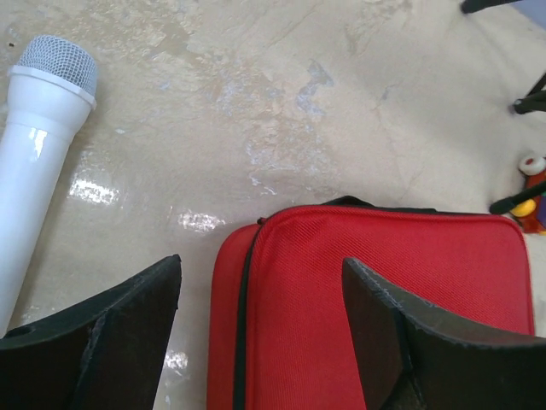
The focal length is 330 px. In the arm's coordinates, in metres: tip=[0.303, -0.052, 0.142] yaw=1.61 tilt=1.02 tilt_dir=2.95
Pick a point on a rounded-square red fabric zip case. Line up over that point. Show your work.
Rounded-square red fabric zip case: at (281, 354)
Spot straight below the gripper: (208, 259)
Gap right in the image ≈ 0.025 m
Gap up in the image ≈ -0.052 m
Image right, in the arm's axes = (cos(yaw), sin(yaw)) = (cos(1.61), sin(1.61)) = (-0.039, 0.999)
Image up, in the arm's axes = (-sin(yaw), cos(yaw)) = (-0.999, -0.039)
Move = gap right × image right + gap up × image up = 0.025 × (-0.039, 0.999) + (-0.052) × (-0.999, -0.039) = (0.051, 0.027) m
Goal = tip + move = (0.303, -0.052) + (0.051, 0.027) = (0.354, -0.025) m
Length of the move = √(0.051² + 0.027²) = 0.058 m
Lined up already (within 0.02 m)? 0.058 ≥ 0.02, so no
